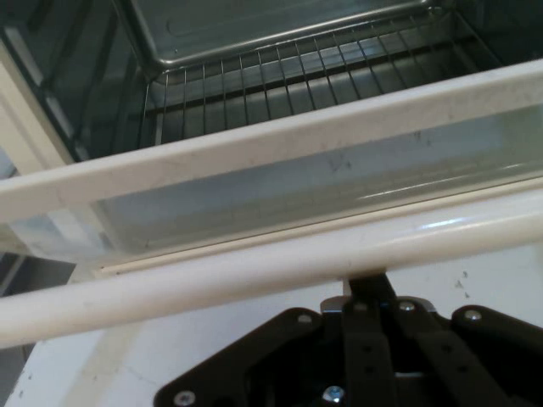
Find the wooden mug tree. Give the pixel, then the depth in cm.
I can't tell, because I don't see any wooden mug tree.
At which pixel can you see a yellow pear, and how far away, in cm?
There isn't a yellow pear in this view.
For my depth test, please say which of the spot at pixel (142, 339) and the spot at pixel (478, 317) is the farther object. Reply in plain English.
Looks like the spot at pixel (142, 339).
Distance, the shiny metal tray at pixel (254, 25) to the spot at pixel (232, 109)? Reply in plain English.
The distance is about 12.3cm.
